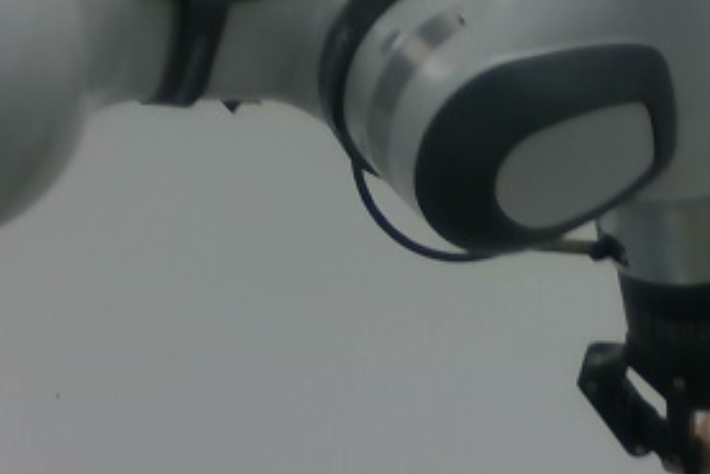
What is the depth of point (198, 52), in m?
0.65
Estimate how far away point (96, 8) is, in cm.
57.2
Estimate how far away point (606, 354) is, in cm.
78.5
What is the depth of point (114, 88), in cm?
63.1
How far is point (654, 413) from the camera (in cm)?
81.0
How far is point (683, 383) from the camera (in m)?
0.75
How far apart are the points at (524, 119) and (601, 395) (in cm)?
24.3
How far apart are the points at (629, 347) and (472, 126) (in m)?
0.22
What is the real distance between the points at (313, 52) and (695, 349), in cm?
22.3
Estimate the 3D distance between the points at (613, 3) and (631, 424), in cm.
27.1
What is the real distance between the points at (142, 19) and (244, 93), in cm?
7.0
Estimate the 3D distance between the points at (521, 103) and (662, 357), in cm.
19.4
